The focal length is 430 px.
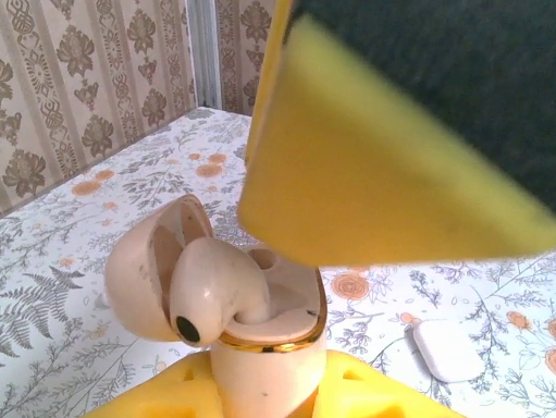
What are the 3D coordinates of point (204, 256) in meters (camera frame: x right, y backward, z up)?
(-0.012, -0.066, -0.007)

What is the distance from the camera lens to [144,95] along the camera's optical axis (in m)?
0.78

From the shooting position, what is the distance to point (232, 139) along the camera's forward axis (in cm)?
74.6

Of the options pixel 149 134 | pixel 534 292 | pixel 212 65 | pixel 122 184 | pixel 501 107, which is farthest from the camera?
pixel 212 65

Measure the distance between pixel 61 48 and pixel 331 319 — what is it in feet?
1.76

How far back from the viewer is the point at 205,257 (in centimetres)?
6.6

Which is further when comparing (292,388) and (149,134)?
(149,134)

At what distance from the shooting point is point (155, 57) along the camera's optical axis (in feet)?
2.55

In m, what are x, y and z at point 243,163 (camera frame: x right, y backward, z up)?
(-0.056, -0.674, 0.071)

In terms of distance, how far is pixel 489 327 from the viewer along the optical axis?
1.338 feet

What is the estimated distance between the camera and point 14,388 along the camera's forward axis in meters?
0.34

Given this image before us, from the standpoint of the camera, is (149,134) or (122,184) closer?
(122,184)

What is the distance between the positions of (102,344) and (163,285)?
363 millimetres

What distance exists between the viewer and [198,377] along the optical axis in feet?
0.24

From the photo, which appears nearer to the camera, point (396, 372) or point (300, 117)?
point (300, 117)

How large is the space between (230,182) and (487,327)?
1.245 ft

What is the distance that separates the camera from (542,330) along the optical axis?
1.329 feet

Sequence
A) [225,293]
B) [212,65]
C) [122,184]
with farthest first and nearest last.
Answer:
[212,65]
[122,184]
[225,293]

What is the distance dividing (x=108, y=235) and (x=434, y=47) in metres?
0.53

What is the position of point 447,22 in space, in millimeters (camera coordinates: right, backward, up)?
(14, -35, 15)

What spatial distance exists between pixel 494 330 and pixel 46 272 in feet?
1.54

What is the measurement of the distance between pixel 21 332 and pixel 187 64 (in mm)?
630

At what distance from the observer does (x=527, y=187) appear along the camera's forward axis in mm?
40
